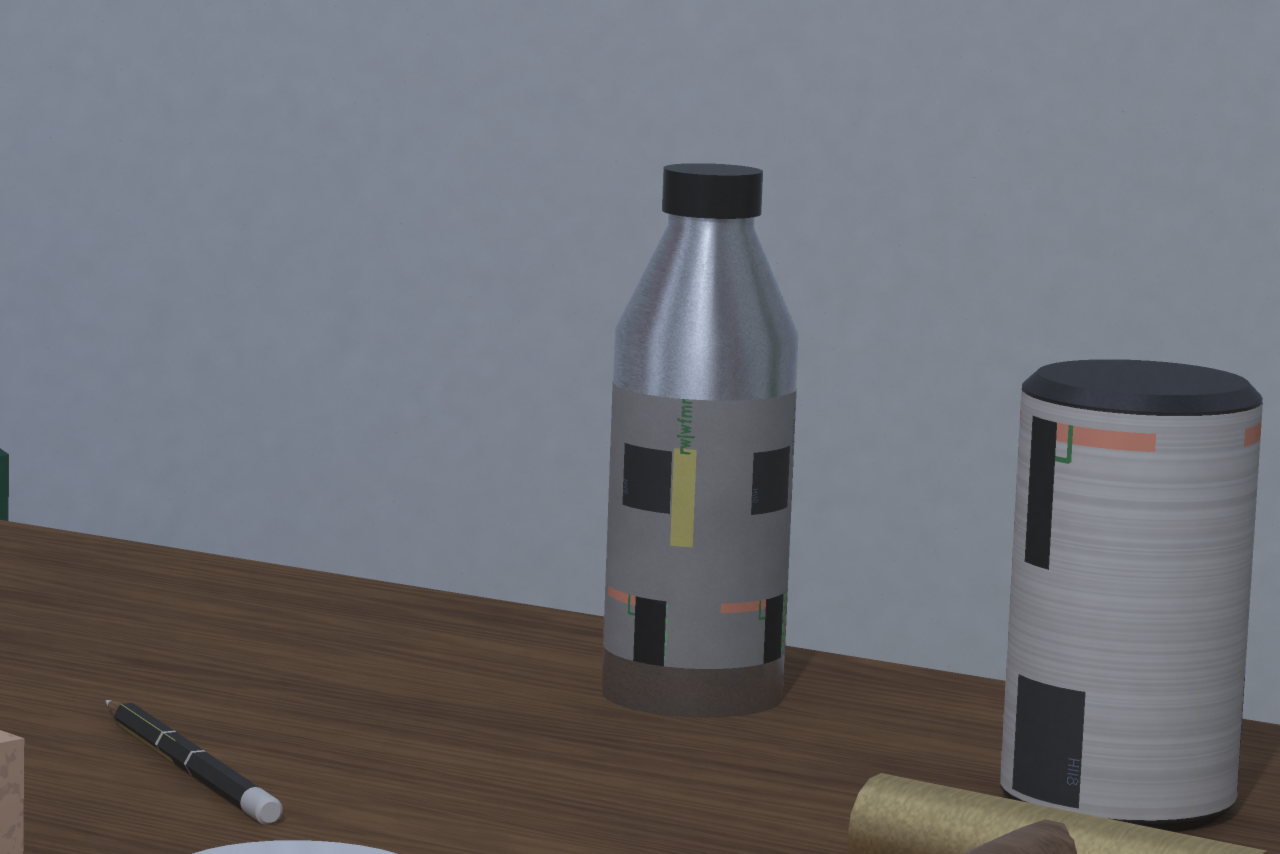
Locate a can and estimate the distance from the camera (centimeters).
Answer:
(1131,590), 108.5 centimeters

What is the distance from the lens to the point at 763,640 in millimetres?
1214

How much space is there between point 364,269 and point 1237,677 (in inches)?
104.59

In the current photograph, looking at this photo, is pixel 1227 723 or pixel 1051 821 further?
pixel 1227 723

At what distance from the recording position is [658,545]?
1.203 meters

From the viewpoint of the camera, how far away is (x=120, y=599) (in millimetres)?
1336

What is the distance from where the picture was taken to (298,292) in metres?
3.729

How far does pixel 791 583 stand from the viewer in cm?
374.9

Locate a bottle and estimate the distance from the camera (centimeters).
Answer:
(701, 462), 119.5 centimeters

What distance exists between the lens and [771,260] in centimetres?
369.7

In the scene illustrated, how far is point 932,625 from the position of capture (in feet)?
12.297

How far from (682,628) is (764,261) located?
0.113m

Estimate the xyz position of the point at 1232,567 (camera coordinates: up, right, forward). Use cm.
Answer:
(-3.8, 16.1, 109.5)

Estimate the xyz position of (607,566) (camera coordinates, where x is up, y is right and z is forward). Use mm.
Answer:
(-42, -10, 1225)

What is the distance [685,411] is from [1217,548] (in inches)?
7.11

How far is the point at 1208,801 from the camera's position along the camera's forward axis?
110.4cm

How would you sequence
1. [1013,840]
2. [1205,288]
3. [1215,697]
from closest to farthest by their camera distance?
[1013,840] → [1215,697] → [1205,288]

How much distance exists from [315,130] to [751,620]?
8.317 ft

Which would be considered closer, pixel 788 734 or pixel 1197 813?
pixel 1197 813
